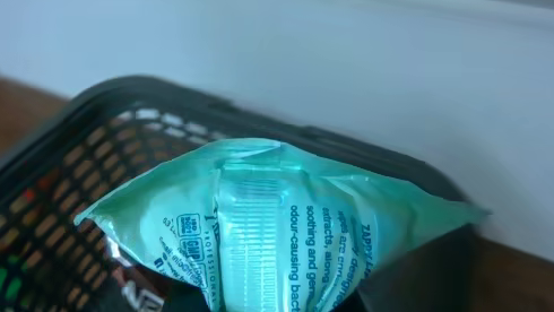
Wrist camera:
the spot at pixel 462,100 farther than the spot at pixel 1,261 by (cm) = 7
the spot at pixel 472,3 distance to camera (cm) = 37
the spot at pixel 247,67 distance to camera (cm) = 56
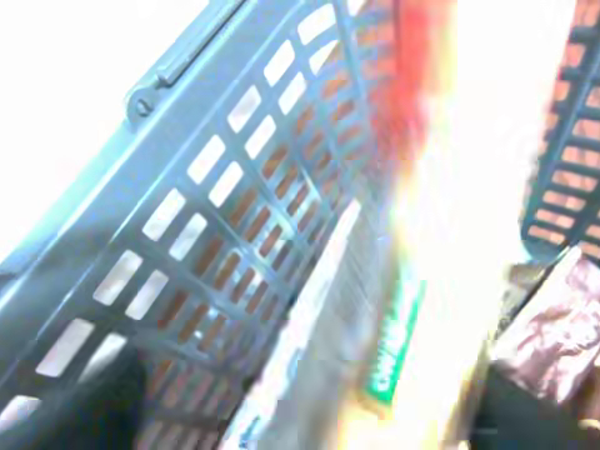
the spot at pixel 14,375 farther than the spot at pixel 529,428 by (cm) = 10
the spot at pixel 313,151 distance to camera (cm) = 28
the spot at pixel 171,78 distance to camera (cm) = 18
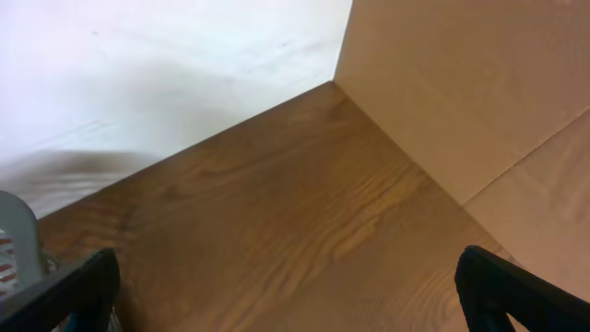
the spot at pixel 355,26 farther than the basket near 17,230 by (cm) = 36
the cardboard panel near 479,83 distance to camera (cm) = 45
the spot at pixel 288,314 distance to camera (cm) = 48
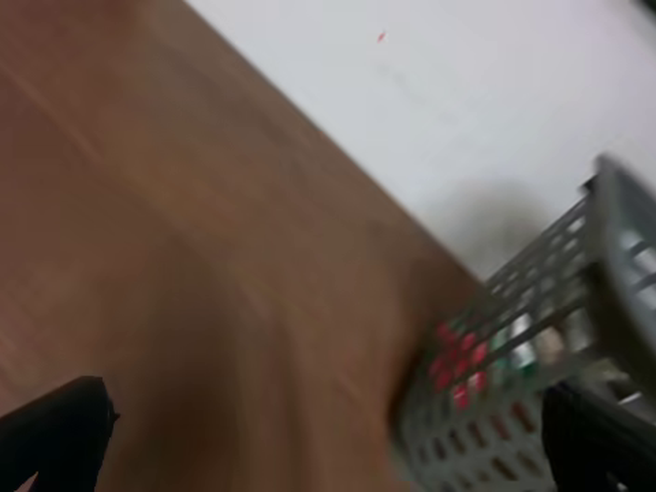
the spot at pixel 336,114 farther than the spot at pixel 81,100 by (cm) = 22
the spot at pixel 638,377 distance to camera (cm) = 23
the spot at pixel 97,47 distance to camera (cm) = 53
